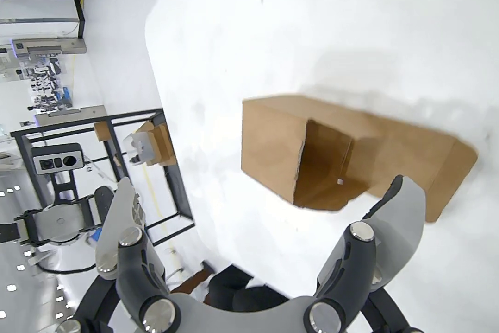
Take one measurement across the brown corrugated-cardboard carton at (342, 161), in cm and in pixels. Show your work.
True span ~ 19.0 cm
Edges: (242, 135), (455, 191)
Span in pixels = sqrt((455 - 242)**2 + (191 - 135)**2) = 220 px
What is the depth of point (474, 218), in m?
0.168
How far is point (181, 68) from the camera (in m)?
0.466
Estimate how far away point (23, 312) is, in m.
3.622
